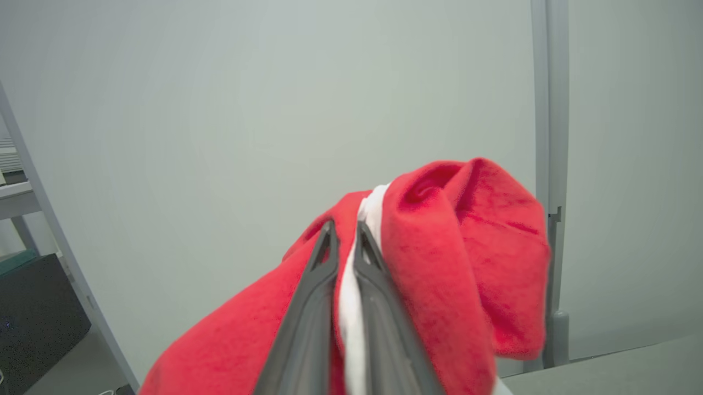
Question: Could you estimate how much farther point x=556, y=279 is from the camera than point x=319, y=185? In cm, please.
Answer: 8.5

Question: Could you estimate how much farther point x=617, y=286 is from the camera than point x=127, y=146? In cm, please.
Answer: 14.1

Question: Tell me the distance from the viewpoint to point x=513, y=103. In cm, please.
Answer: 48.3

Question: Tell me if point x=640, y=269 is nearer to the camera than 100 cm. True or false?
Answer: True.

